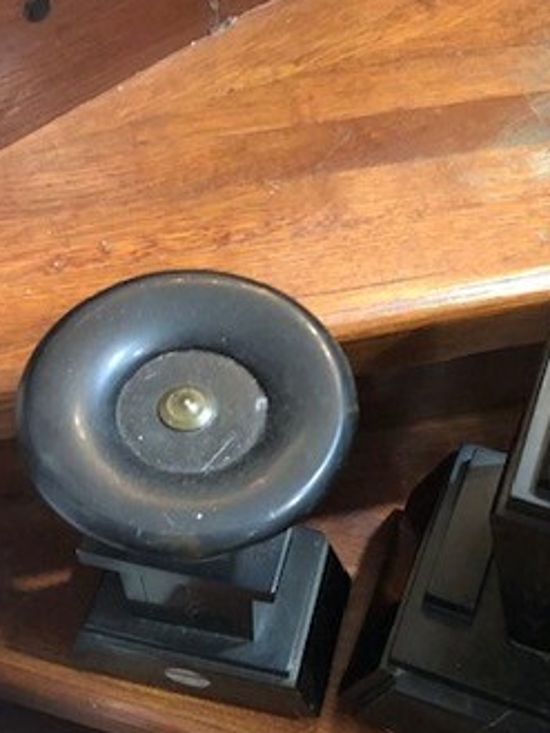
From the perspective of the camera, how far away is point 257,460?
1.84ft

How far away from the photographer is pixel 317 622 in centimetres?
78

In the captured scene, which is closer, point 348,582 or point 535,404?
point 535,404

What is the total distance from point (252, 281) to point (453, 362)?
0.29 meters

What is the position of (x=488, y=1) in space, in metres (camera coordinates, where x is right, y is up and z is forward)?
(0.13, 0.21, 0.78)

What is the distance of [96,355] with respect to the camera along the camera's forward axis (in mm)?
581

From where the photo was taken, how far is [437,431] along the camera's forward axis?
0.94 metres

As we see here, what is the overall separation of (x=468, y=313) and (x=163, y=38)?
0.79ft

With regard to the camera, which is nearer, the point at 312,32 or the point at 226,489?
the point at 226,489

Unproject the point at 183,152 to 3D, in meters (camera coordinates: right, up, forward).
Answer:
(-0.05, 0.12, 0.74)

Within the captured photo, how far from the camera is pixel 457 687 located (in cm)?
72

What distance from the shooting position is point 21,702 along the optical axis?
88 centimetres

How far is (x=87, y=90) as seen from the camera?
2.47 ft

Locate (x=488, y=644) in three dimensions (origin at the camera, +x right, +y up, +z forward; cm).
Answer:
(12, -16, 72)

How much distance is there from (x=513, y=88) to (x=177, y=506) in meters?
0.35

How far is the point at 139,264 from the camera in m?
0.70

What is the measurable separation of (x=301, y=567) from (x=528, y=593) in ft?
0.57

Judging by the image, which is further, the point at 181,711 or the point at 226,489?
the point at 181,711

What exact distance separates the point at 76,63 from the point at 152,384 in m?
0.23

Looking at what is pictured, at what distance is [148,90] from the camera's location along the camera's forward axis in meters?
0.76

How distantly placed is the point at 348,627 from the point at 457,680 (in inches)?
5.2
